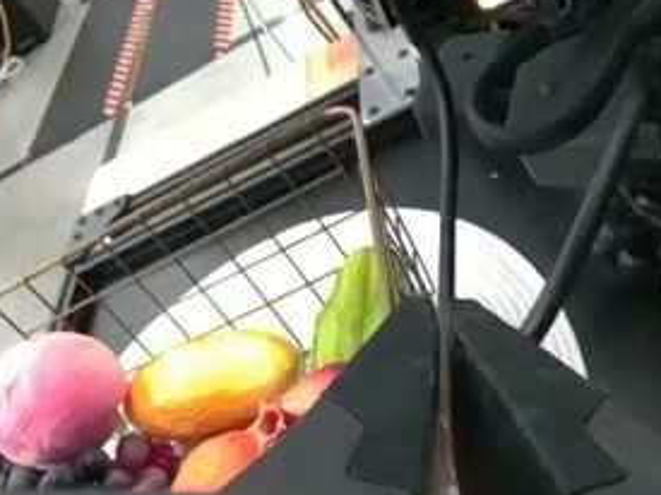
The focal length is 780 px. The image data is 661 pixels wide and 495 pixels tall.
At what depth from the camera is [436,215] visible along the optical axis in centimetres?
49.2

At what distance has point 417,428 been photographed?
69 mm

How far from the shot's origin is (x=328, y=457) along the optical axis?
0.209 feet

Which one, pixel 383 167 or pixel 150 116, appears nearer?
pixel 383 167

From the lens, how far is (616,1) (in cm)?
26.6

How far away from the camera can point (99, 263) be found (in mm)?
668

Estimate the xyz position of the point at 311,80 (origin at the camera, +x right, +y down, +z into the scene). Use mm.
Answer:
(-17, -148, 684)

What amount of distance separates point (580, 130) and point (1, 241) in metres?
2.923

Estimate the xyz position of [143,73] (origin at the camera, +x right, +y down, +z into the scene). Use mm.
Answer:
(-760, -711, 3166)

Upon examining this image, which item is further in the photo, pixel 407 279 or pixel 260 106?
pixel 260 106

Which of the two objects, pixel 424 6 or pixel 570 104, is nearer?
pixel 570 104

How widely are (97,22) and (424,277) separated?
3.786 metres

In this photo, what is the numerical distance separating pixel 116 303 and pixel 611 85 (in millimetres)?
470

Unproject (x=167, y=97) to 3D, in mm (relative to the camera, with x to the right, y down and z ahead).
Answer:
(-604, -560, 2892)

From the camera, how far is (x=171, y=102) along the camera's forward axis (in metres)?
2.853

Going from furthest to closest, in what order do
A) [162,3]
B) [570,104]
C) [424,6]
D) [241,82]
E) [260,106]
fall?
[162,3], [241,82], [260,106], [424,6], [570,104]

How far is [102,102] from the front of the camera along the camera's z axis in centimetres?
320.9

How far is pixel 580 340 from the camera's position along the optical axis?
38.2 cm

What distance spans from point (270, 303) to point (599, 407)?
453 mm

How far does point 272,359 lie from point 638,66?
0.251 meters

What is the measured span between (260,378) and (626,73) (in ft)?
0.829

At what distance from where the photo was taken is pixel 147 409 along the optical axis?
1.446ft

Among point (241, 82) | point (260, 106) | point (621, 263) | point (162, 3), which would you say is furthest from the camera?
point (162, 3)
